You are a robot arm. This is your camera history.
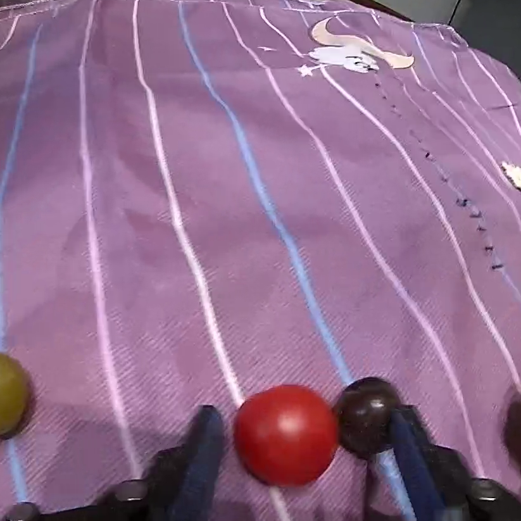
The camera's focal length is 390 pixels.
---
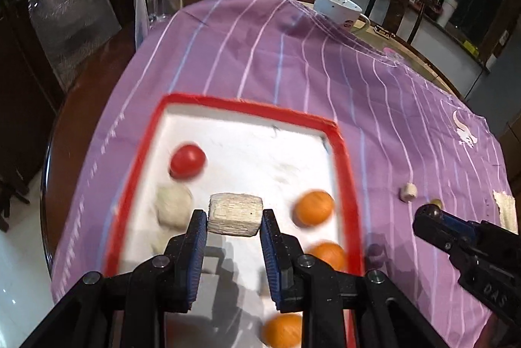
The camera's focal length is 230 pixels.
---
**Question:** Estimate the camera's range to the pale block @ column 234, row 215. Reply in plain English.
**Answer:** I'd say 11.2cm.

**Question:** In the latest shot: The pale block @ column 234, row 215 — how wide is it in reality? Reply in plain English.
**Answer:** 2.7cm or so.

